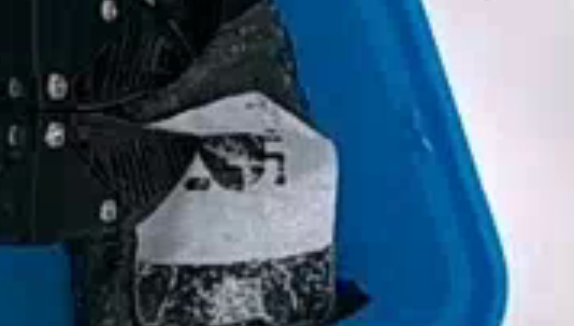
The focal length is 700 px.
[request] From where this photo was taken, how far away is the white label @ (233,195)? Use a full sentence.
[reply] The distance between the lens and the white label @ (233,195) is 200 millimeters.
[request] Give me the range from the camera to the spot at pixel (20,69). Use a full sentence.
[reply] The depth at the spot at pixel (20,69) is 149 millimeters.
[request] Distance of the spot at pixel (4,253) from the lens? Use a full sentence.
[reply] The distance between the camera and the spot at pixel (4,253) comes out to 214 millimeters.
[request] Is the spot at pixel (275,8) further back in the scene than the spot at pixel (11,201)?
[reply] yes
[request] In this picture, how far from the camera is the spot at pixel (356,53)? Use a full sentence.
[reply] The spot at pixel (356,53) has a depth from the camera of 197 millimeters.
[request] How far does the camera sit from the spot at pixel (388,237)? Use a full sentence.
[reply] The camera is separated from the spot at pixel (388,237) by 219 millimeters.
